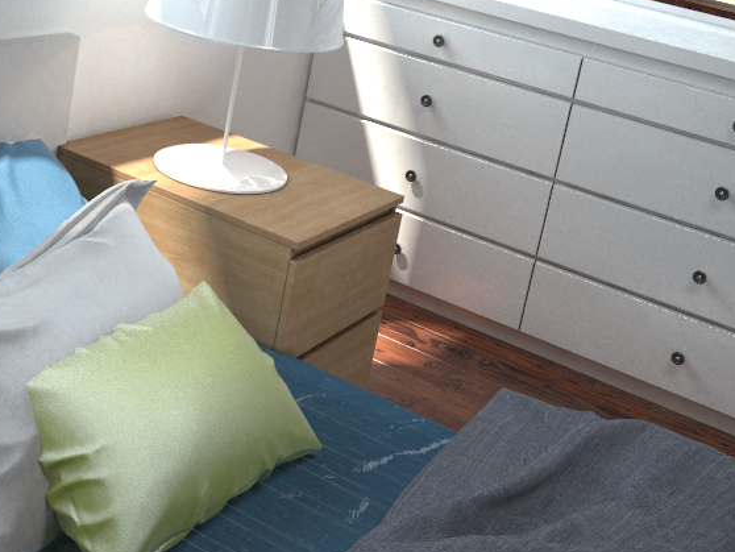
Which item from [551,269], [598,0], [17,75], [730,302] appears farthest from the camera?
[598,0]

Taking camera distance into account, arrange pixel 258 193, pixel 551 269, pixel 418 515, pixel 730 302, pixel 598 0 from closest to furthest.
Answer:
1. pixel 418 515
2. pixel 258 193
3. pixel 730 302
4. pixel 551 269
5. pixel 598 0

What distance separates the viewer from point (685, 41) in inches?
110

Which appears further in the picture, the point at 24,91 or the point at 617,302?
the point at 617,302

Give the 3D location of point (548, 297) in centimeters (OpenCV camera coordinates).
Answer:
(46, 5, 301)

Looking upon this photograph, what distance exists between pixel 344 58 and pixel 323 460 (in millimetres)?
1518

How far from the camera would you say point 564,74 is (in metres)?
2.83

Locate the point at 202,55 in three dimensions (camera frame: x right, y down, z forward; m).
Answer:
(-0.40, -0.52, 2.72)

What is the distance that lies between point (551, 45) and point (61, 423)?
1.76 m

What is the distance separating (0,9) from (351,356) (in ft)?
3.31

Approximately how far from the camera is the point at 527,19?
284 cm

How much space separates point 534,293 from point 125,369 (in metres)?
1.63

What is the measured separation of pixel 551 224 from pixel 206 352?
147 centimetres

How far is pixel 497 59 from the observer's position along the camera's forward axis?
114 inches

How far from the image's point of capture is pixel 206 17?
2.07 m

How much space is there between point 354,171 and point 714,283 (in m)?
0.98

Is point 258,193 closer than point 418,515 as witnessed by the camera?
No

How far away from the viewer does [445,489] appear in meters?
1.68

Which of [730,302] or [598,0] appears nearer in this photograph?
[730,302]

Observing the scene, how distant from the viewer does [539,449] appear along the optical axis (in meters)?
1.83

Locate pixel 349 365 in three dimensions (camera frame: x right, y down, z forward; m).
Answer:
(-0.04, 0.18, 2.50)

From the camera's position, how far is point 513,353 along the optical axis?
309 cm

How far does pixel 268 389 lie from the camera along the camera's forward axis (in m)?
1.75
